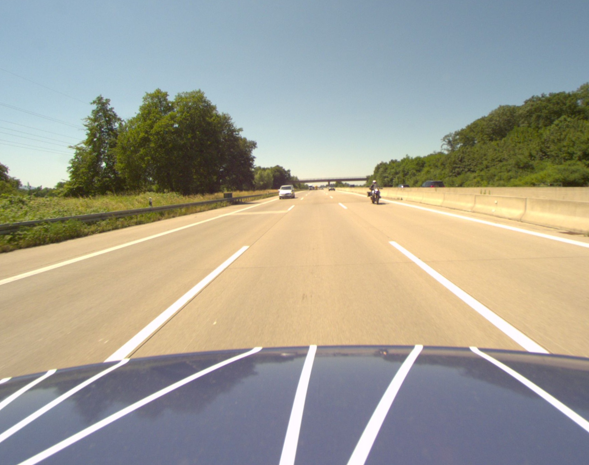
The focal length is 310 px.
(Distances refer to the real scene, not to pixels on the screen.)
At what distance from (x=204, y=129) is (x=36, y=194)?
2160cm

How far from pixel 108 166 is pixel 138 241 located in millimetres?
36388

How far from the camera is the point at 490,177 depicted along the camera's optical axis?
176ft

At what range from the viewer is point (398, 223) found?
12426mm

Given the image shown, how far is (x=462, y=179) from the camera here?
61.8 metres

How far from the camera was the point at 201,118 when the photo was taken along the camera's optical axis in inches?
1388

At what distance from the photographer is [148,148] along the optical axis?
37573 millimetres

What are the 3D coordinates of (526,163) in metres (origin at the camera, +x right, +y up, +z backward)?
(36.38, 10.68, -45.63)

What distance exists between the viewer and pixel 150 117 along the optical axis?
35423mm

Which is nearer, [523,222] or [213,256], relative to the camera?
[213,256]

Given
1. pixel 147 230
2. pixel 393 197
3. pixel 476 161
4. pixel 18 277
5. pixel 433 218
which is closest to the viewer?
pixel 18 277

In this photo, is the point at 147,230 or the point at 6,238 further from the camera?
the point at 147,230

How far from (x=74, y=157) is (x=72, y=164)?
21.2 ft

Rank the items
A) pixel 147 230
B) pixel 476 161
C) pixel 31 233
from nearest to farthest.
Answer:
pixel 31 233 → pixel 147 230 → pixel 476 161

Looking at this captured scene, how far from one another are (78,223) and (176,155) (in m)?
23.5

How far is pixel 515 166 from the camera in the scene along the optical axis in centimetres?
4670

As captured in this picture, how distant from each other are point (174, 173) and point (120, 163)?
6706 millimetres

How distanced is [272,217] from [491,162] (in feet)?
200

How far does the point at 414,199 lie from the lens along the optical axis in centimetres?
2229

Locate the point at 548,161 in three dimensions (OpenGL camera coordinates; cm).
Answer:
(4041, 1116, -4589)

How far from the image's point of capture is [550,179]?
38175 mm

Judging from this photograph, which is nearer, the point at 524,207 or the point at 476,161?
the point at 524,207

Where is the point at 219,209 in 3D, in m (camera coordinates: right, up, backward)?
(-6.28, 2.06, -26.96)
